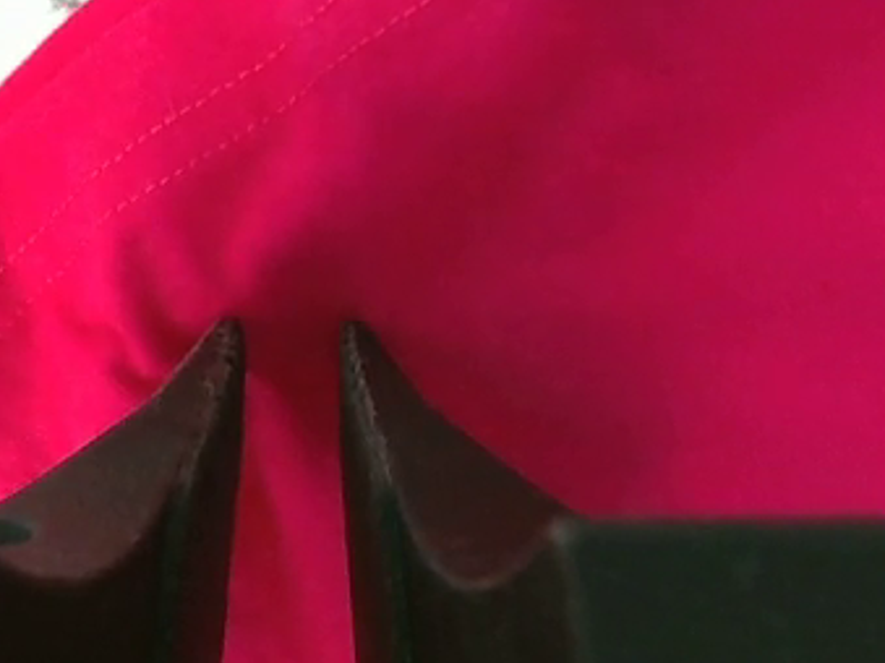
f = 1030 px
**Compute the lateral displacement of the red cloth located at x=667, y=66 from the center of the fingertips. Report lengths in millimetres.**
Roughly 44 mm right.

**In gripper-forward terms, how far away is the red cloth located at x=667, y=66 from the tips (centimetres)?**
That'd be 0.8 cm.

